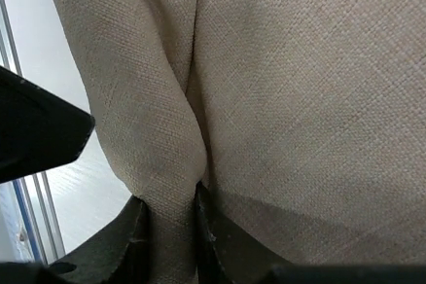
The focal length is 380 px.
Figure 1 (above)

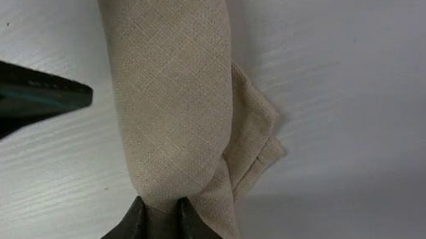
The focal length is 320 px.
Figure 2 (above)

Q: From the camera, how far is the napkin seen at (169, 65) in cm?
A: 11 centimeters
